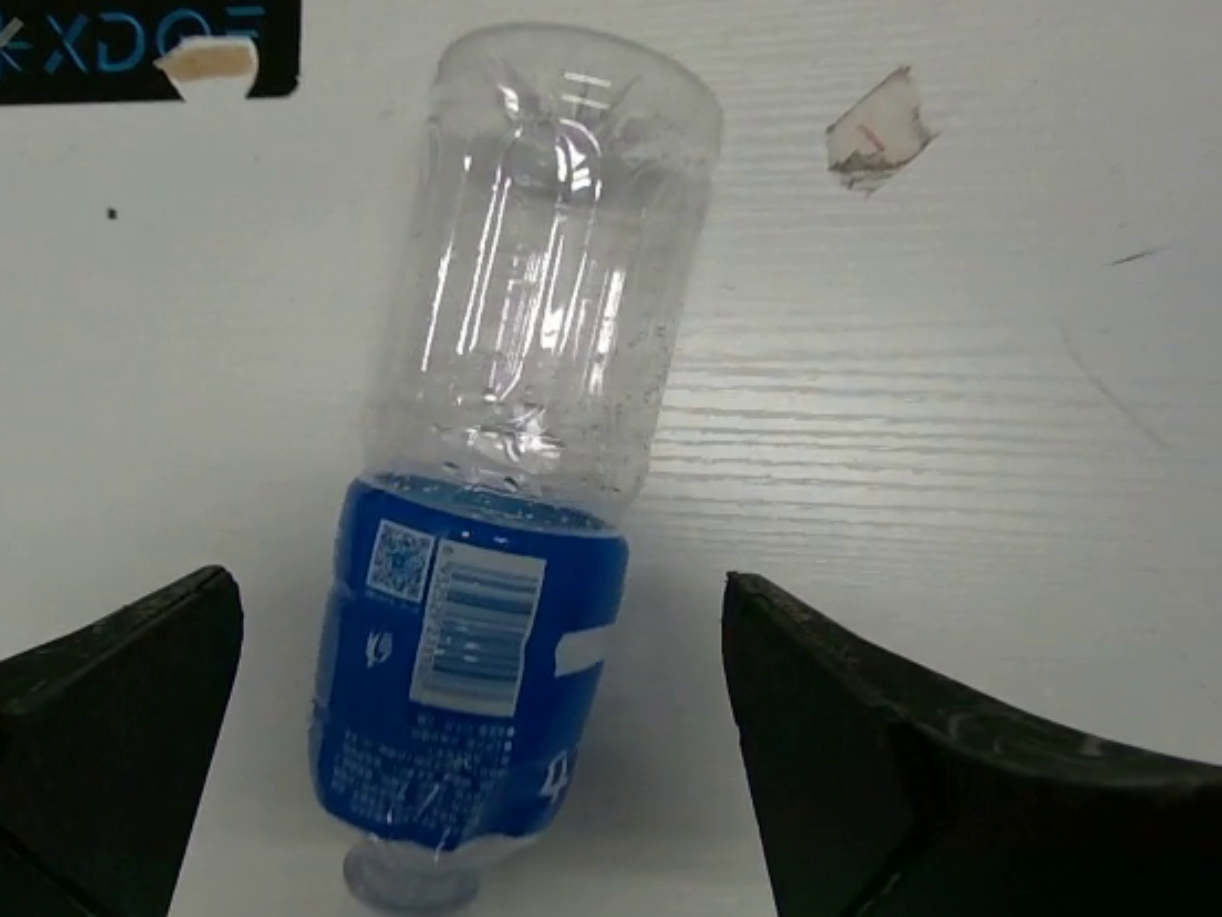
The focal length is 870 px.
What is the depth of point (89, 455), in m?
0.239
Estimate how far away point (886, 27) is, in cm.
21.5
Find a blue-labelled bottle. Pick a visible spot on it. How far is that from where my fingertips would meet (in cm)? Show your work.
Where the fingertips would meet: at (476, 591), depth ~ 14.9 cm
Blue-labelled bottle: at (572, 140), depth ~ 20.8 cm
Ahead = object depth - fingertip depth = 20.8 - 14.9 = 5.9 cm
Right of the fingertips ~ 2.1 cm
Down from the fingertips ~ -10.1 cm
Straight-line distance = sqrt(ahead**2 + right**2 + down**2) = sqrt(5.9**2 + 2.1**2 + (-10.1)**2) = 11.9 cm
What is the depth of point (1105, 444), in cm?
21.0
